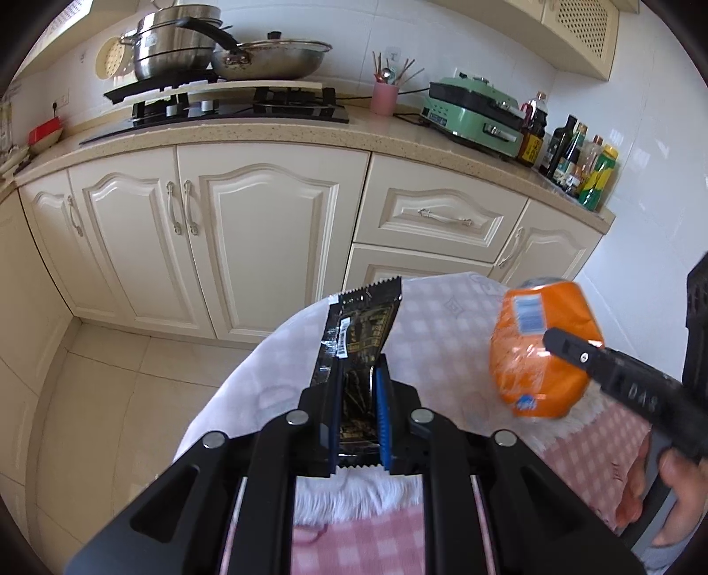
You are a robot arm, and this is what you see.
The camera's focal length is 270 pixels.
more remote of pixel (171, 434) and pixel (234, 395): pixel (171, 434)
more remote of pixel (529, 379) and pixel (209, 191): pixel (209, 191)
more remote of pixel (245, 343) and pixel (212, 155): pixel (245, 343)
